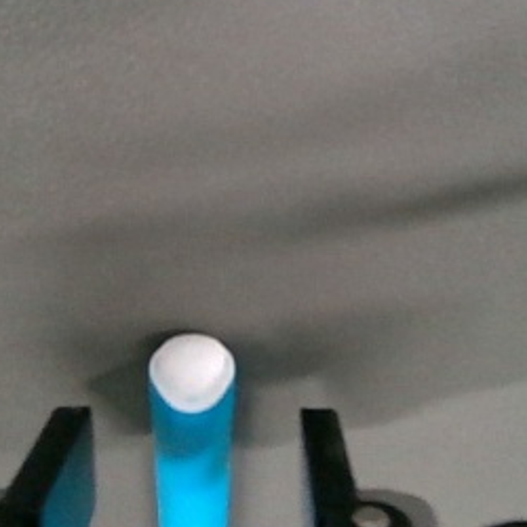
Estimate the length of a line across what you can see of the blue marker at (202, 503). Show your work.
Physical size ≈ 1.5 cm
Opposite edges: (157, 503), (230, 503)
Apparent size = 230 − 157 = 73 px
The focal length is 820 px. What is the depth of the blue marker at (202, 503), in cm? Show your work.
Depth = focal length × physical size ÷ apparent size = 820 × 1.5 ÷ 73 = 16.8 cm
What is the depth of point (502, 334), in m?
0.150
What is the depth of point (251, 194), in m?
0.124
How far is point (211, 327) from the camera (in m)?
0.145
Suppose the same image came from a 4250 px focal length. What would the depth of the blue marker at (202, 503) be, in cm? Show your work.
Depth = focal length × physical size ÷ apparent size = 4250 × 1.5 ÷ 73 = 87.3 cm
